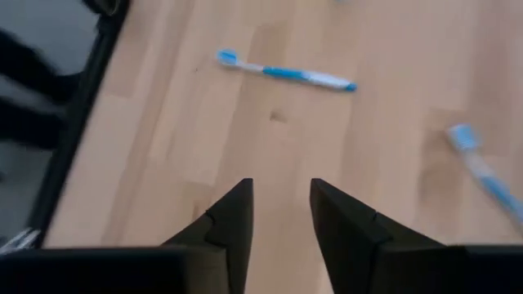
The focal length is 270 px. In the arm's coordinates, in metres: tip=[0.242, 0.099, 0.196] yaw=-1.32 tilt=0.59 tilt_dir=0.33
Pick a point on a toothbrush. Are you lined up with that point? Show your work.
Toothbrush: at (315, 77)
Going straight down, the gripper lands at: (278, 199)
Offset right in the picture: about 0.050 m
Offset up in the picture: about 0.153 m
Picture right, in the arm's axes = (cos(yaw), sin(yaw)) = (cos(-1.32), sin(-1.32)) = (0.248, -0.969)
Picture up, in the arm's axes = (-sin(yaw), cos(yaw)) = (0.969, 0.248)
Move = offset right * picture right + offset up * picture up = 0.050 * (0.248, -0.969) + 0.153 * (0.969, 0.248) = (0.161, -0.011) m
Target = tip + move = (0.242, 0.099) + (0.161, -0.011) = (0.403, 0.088) m
Length of the move = sqrt(0.161^2 + (-0.011)^2) = 0.161 m
Lined up (within 0.02 m)? 0.161 >= 0.02, so no
